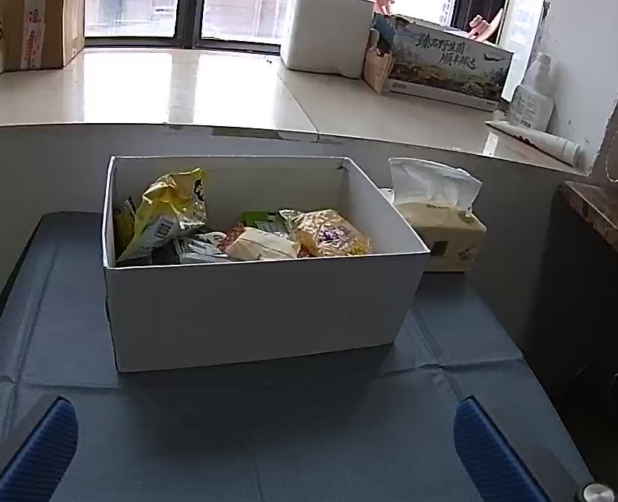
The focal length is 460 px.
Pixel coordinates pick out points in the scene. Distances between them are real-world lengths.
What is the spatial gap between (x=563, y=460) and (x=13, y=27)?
1056 millimetres

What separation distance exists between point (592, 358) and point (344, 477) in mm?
1178

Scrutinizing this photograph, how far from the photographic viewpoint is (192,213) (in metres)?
0.453

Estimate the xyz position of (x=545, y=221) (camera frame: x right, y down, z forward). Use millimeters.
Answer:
(449, -57, 788)

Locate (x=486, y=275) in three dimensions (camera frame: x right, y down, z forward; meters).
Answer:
(0.340, 0.045, 0.833)

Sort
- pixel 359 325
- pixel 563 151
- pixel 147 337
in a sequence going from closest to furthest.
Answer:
pixel 147 337, pixel 359 325, pixel 563 151

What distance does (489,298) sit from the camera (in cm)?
87.6

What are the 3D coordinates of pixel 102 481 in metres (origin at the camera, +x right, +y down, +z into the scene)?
(-0.153, 0.174, 0.289)

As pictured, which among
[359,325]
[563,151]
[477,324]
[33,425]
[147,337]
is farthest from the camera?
[563,151]

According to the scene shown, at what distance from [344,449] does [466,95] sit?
2.760 ft

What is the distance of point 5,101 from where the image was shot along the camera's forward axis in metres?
0.553

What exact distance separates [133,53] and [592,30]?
947 mm

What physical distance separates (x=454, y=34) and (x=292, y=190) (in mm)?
577

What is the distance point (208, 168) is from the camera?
0.511 metres

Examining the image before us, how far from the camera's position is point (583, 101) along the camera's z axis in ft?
2.477

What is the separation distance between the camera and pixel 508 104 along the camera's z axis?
3.257ft

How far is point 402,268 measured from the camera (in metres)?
0.415

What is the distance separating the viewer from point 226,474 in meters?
0.322

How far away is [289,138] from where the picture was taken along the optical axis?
1.948 feet

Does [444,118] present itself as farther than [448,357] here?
Yes

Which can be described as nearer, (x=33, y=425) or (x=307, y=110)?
(x=33, y=425)

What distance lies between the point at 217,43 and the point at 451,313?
83.1cm

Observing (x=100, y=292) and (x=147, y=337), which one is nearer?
(x=147, y=337)
